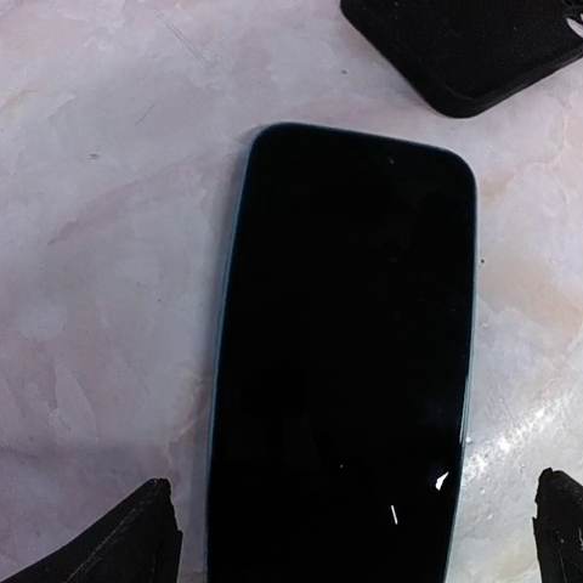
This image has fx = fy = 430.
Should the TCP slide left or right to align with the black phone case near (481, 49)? Right
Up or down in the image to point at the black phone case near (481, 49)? Up
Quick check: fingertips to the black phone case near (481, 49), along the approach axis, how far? 11.4 centimeters
